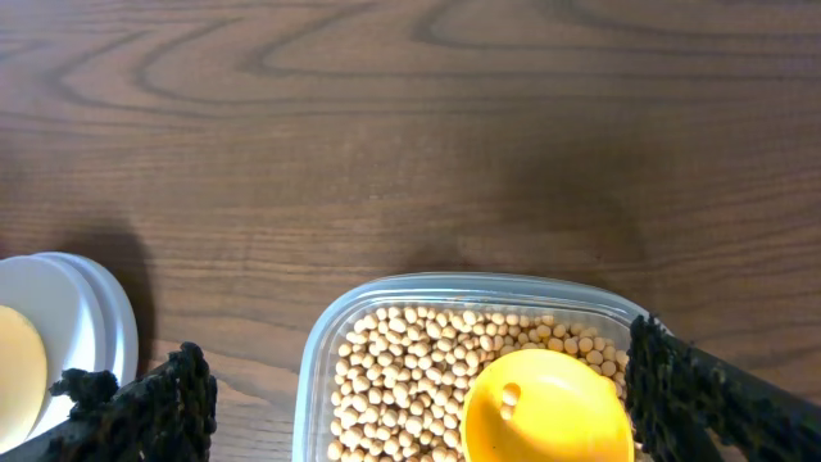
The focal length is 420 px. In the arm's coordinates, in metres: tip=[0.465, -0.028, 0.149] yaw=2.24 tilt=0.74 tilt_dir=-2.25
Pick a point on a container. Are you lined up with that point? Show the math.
Container: at (529, 295)
Where the gripper would land, going straight down: (451, 367)
Gap right in the image ≈ 0.035 m
Gap up in the image ≈ 0.030 m
Image right, in the arm's axes = (cos(yaw), sin(yaw)) = (cos(2.24), sin(2.24)) = (-0.620, 0.784)
Image up, in the arm's axes = (-sin(yaw), cos(yaw)) = (-0.784, -0.620)
Move = gap right × image right + gap up × image up = 0.035 × (-0.620, 0.784) + 0.030 × (-0.784, -0.620) = (-0.045, 0.009) m
New position = tip + move = (0.465, -0.028) + (-0.045, 0.009) = (0.420, -0.019) m
Distance to move = √((-0.045)² + 0.009²) = 0.046 m
Lined up (within 0.02 m)? 0.046 ≥ 0.02, so no
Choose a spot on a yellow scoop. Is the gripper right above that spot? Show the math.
Yellow scoop: at (566, 424)
Where the gripper would land, going straight down: (451, 367)
Gap right in the image ≈ 0.047 m
Gap up in the image ≈ -0.022 m
Image right, in the arm's axes = (cos(yaw), sin(yaw)) = (cos(2.24), sin(2.24)) = (-0.620, 0.784)
Image up, in the arm's axes = (-sin(yaw), cos(yaw)) = (-0.784, -0.620)
Move = gap right × image right + gap up × image up = 0.047 × (-0.620, 0.784) + (-0.022) × (-0.784, -0.620) = (-0.012, 0.050) m
New position = tip + move = (0.465, -0.028) + (-0.012, 0.050) = (0.453, 0.022) m
Distance to move = √((-0.012)² + 0.050²) = 0.051 m
Lined up (within 0.02 m)? 0.051 ≥ 0.02, so no
